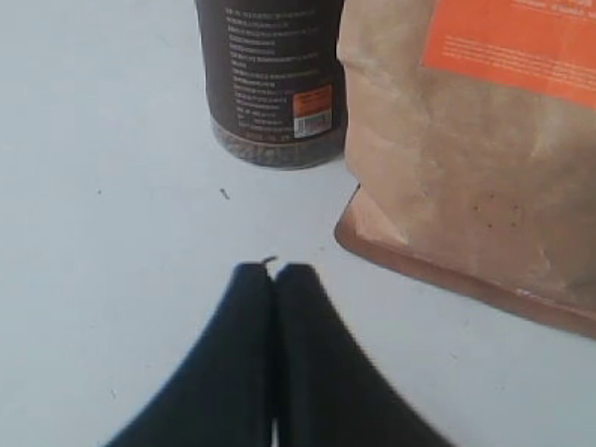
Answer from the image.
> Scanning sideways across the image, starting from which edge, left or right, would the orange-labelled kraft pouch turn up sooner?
Right
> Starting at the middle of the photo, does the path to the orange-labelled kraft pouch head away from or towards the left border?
Away from
